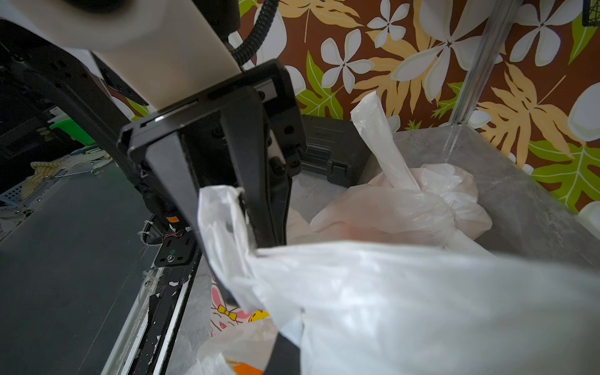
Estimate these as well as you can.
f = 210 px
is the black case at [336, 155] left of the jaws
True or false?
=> false
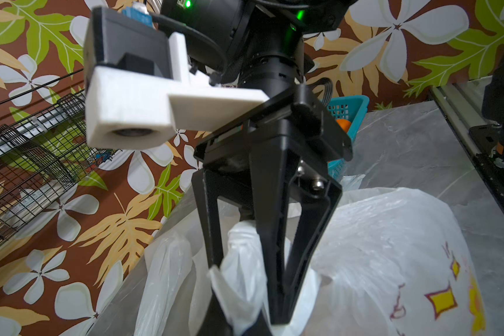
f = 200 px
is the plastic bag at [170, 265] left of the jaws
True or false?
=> true
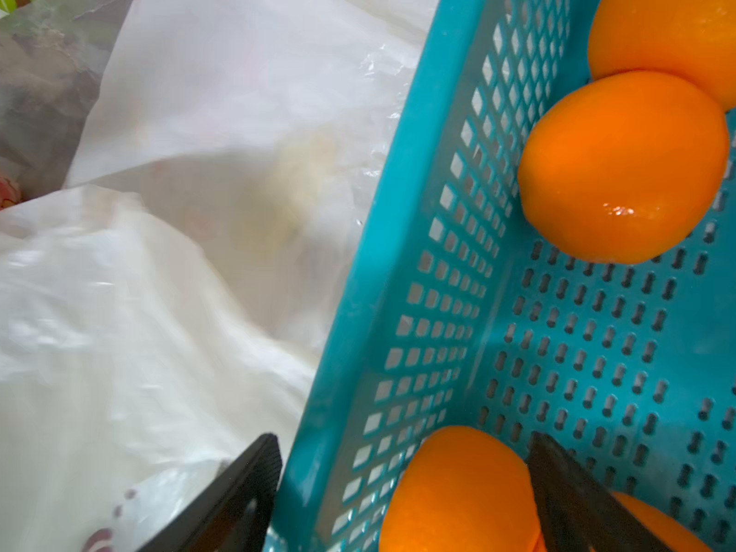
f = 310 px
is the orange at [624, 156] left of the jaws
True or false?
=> false
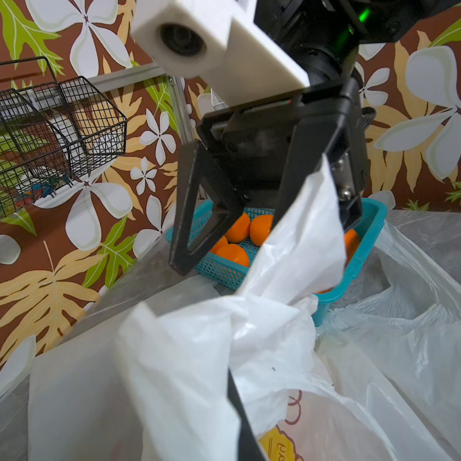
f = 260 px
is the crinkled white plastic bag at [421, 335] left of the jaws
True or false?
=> false
